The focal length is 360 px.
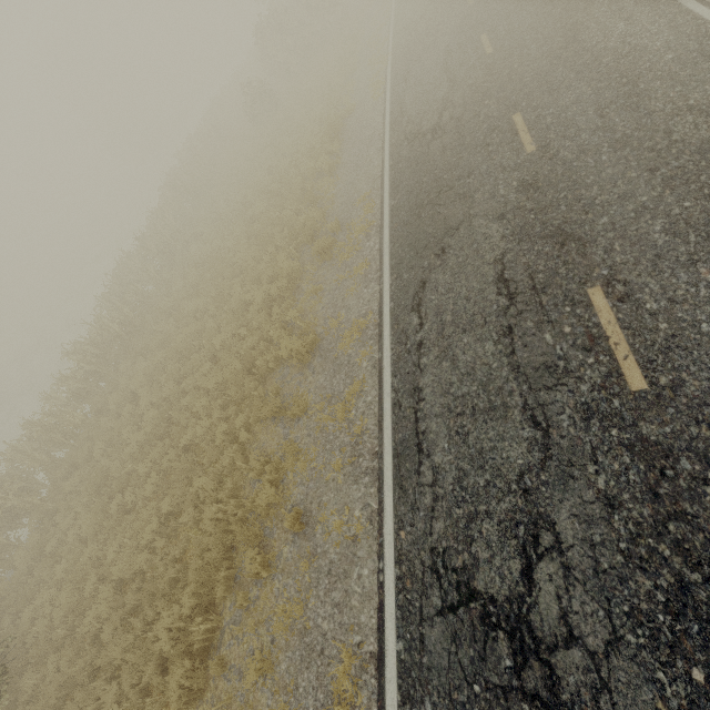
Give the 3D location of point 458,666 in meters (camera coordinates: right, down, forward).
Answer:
(1.21, 3.62, 4.12)

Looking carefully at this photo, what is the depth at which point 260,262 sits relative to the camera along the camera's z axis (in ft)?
42.3

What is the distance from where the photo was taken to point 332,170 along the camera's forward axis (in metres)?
13.6

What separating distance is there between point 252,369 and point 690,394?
28.1ft

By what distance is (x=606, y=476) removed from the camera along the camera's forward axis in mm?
4207

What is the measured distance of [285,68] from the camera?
2469 cm

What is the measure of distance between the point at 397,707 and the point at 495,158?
10.1m

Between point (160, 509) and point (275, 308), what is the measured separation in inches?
235

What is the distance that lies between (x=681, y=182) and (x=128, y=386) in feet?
54.5

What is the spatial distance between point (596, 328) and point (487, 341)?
1.53 m

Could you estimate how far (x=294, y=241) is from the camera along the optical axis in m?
11.8

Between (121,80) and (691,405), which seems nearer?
(691,405)

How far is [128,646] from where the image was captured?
7.11m

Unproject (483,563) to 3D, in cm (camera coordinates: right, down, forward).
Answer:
(162, 263, 448)

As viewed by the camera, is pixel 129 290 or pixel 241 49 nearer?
pixel 129 290

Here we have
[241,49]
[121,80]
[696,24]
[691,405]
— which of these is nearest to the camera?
[691,405]

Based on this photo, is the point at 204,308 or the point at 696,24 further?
the point at 204,308

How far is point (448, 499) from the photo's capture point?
510 cm

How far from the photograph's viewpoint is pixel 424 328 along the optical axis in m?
6.95

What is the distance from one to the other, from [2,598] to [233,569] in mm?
9937

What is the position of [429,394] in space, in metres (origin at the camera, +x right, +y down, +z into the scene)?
(1.30, 0.68, 6.15)

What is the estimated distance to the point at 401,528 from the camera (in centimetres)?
531

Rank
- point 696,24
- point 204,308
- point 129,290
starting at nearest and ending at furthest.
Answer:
point 696,24, point 204,308, point 129,290
